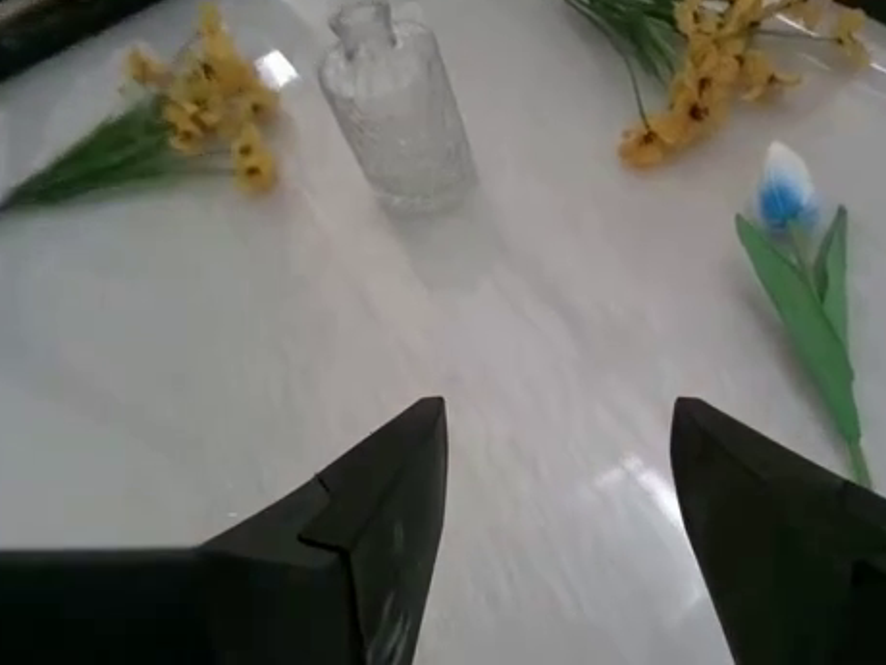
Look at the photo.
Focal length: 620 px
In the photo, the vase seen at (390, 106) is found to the left of the gripper.
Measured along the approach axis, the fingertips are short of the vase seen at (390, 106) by 22.9 centimetres.
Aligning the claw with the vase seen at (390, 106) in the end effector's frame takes 6.6 centimetres to the left and 4.7 centimetres up.
